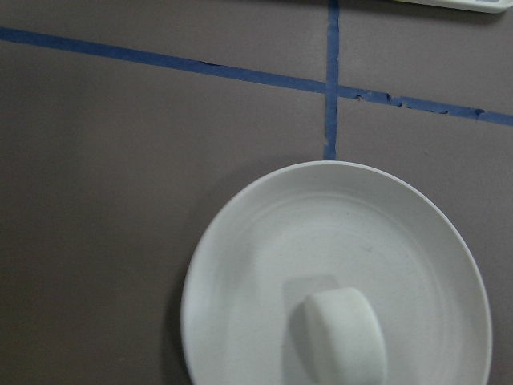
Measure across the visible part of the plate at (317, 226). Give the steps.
Actual size ≈ 19.7 cm
Edge pixels: (187, 273), (478, 273)
Apparent size = 478 − 187 = 291 px
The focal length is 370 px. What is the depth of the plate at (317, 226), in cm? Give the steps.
Depth = focal length × actual size ÷ apparent size = 370 × 19.7 ÷ 291 = 25.0 cm
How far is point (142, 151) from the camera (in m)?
0.263
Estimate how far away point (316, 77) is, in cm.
30.0
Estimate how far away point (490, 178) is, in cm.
30.6
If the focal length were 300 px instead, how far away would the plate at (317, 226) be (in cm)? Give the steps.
Depth = focal length × actual size ÷ apparent size = 300 × 19.7 ÷ 291 = 20.3 cm
